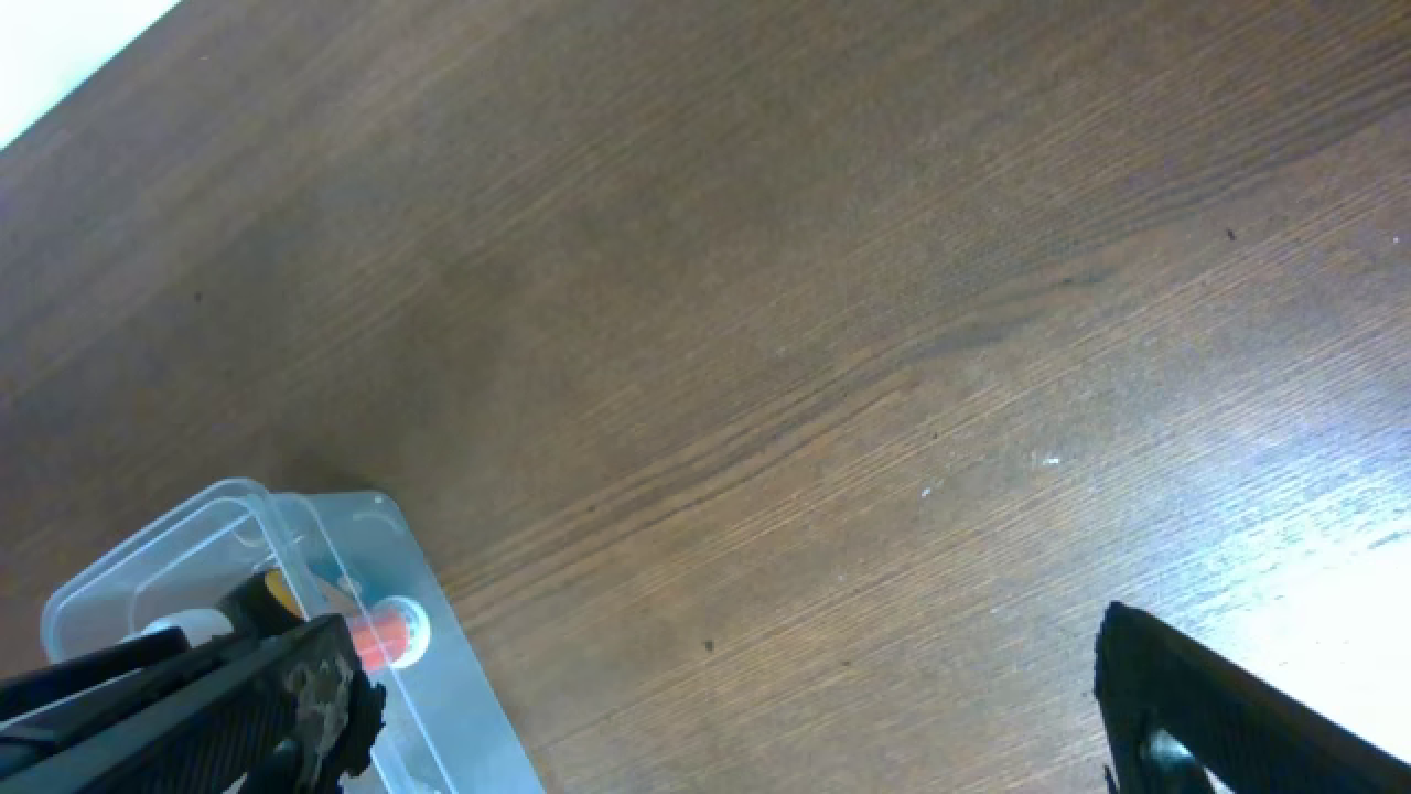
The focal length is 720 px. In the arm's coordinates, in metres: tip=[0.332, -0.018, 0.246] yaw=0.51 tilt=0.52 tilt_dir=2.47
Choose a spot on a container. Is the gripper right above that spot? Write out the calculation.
Container: at (336, 539)
Where the gripper would land: (812, 492)
Gap right in the picture ≈ -0.212 m
Gap up in the picture ≈ -0.022 m
Picture right, in the arm's axes = (cos(yaw), sin(yaw)) = (cos(0.51), sin(0.51)) = (0.873, 0.488)
Picture up, in the arm's axes = (-sin(yaw), cos(yaw)) = (-0.488, 0.873)
Move = gap right × picture right + gap up × picture up = -0.212 × (0.873, 0.488) + (-0.022) × (-0.488, 0.873) = (-0.174, -0.123) m
Target = tip + move = (0.332, -0.018) + (-0.174, -0.123) = (0.158, -0.141) m
Length of the move = √((-0.174)² + (-0.123)²) = 0.213 m
Lined up (within 0.02 m)? 0.213 ≥ 0.02, so no
